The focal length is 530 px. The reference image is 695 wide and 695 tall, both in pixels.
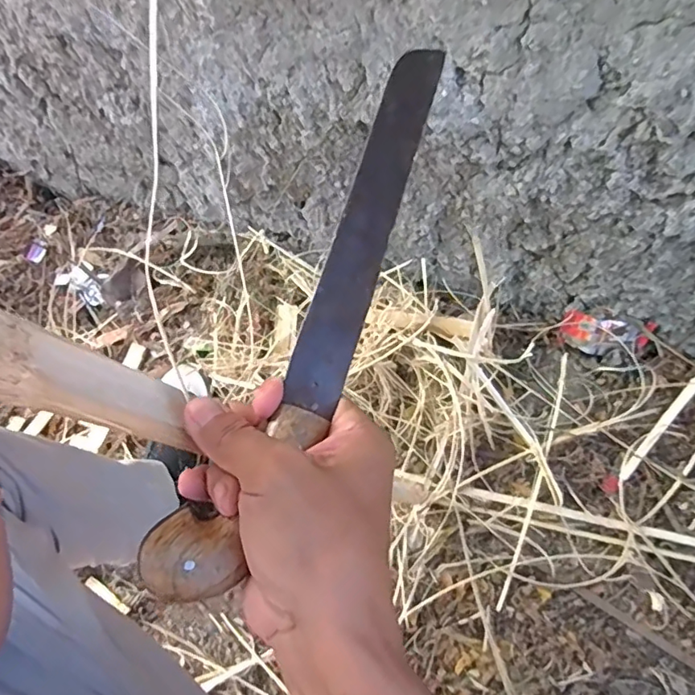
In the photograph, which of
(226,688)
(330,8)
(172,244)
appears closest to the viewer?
(330,8)

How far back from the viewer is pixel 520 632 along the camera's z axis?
67.1cm

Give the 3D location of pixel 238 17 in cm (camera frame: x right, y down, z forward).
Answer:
(-12.7, -38.4, 61.8)

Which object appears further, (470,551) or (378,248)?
(470,551)

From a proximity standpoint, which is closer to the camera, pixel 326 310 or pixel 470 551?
pixel 326 310

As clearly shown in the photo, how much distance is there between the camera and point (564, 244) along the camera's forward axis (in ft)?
2.321

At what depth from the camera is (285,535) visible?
0.196 metres

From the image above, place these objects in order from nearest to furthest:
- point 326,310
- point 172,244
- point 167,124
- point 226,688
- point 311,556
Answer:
point 311,556
point 326,310
point 226,688
point 167,124
point 172,244

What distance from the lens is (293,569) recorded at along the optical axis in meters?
0.193

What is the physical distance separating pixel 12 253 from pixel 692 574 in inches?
47.72

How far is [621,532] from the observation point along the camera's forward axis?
0.705 m

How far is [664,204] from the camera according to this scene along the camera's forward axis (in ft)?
1.977

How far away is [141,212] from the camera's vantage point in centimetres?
99.0

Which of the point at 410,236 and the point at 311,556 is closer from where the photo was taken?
the point at 311,556

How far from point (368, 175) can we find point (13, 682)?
38.7cm

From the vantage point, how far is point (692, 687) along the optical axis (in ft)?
2.084

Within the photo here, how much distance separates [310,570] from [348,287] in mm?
138

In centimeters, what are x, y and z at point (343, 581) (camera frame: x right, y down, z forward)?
(-0.2, 8.4, 19.1)

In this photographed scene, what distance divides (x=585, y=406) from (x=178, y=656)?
648mm

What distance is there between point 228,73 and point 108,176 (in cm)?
40.2

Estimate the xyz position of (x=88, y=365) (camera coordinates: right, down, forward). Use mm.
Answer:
(-103, 7, 211)

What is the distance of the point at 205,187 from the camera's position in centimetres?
88.9

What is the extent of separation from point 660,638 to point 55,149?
1.219 metres
